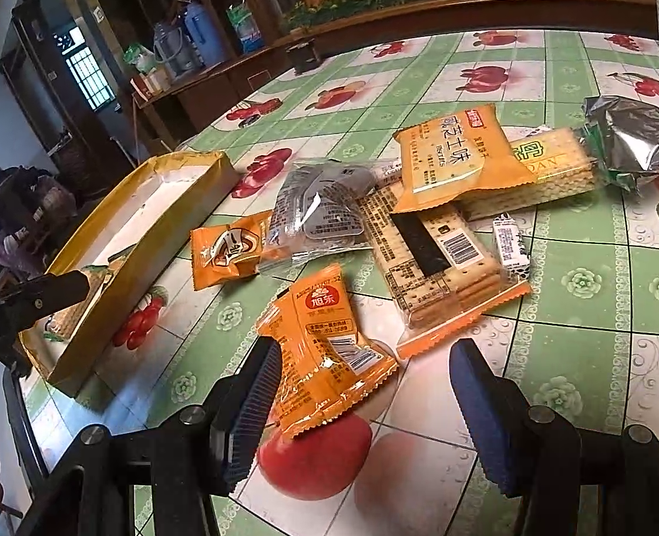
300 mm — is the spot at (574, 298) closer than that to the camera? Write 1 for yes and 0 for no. 1
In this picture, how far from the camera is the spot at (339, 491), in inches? Approximately 5.5 in
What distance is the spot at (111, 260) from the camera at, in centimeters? Approximately 36.8 cm
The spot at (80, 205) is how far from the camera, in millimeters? Approximately 3479 mm
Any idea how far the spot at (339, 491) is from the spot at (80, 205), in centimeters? Approximately 453.1 cm
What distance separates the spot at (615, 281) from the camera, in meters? Approximately 0.146 m
